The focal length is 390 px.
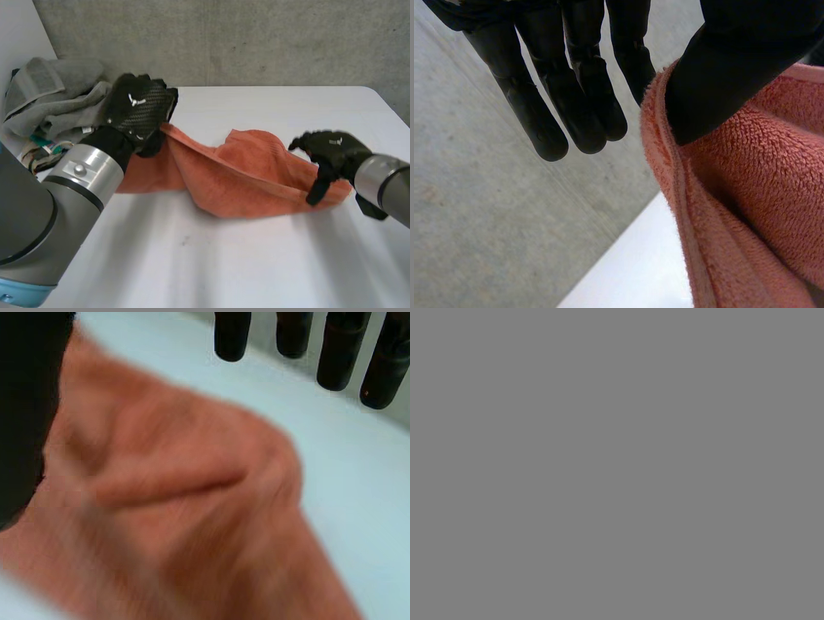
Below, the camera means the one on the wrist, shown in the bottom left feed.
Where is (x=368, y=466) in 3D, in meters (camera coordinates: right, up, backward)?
(0.196, -0.001, -0.453)

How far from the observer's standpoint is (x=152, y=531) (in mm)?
271

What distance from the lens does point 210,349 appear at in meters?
0.619

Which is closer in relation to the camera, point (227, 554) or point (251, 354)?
point (227, 554)

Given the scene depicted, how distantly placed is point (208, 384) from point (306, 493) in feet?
0.693

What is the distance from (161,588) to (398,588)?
191 millimetres

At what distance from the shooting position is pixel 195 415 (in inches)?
15.61

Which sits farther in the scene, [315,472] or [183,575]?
[315,472]

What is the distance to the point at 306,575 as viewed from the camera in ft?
0.884

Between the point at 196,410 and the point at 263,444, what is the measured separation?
7.8 cm

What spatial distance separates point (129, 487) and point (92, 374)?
0.184m

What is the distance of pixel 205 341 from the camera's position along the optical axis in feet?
2.111

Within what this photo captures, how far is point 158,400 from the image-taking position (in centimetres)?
40.2

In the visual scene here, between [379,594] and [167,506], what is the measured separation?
6.87 inches

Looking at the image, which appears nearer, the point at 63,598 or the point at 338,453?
the point at 63,598

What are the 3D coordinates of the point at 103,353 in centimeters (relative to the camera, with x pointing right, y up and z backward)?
(-12.3, 13.5, -47.4)

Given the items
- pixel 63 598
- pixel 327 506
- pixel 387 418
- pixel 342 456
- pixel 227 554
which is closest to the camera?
pixel 63 598

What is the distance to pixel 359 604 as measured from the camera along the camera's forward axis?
0.266 meters

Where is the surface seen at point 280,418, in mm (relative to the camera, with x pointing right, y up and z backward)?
(96, 60, -484)

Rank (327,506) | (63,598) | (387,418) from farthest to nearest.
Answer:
(387,418) → (327,506) → (63,598)

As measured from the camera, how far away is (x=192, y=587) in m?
0.241

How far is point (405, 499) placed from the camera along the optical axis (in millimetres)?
413

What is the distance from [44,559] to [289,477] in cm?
22.8
